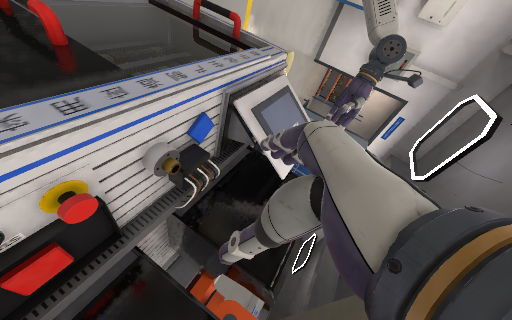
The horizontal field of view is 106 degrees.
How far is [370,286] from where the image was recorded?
2.48 inches

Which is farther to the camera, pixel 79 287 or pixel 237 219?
pixel 237 219

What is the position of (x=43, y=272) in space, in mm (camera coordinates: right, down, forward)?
(-300, 159, 275)

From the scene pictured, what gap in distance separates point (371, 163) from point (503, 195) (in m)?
3.568

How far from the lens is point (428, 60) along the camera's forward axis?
347.1 cm

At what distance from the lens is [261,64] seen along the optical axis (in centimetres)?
55.0

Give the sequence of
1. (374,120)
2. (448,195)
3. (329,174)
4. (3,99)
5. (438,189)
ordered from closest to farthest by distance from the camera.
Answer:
(329,174), (3,99), (448,195), (438,189), (374,120)

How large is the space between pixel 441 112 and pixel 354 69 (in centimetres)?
183.4

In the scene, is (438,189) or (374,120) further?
(374,120)

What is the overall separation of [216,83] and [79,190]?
300mm

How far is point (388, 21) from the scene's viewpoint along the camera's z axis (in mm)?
479

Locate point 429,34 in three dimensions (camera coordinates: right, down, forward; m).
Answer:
(2.945, -2.130, 3.301)

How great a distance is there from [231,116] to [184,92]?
0.571 ft

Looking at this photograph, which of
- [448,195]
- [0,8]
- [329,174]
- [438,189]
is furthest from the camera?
[438,189]

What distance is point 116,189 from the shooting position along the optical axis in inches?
13.13

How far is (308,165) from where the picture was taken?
117 millimetres

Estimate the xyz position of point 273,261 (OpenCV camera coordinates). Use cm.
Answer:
(4.4, 25.5, 48.9)

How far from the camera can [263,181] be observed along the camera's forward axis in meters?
0.661

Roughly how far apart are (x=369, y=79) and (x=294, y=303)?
7534mm

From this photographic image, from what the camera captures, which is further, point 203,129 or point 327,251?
point 327,251

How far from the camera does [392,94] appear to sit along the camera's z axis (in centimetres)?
397.9

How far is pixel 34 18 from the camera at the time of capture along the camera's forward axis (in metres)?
0.393

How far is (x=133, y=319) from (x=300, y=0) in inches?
116.39
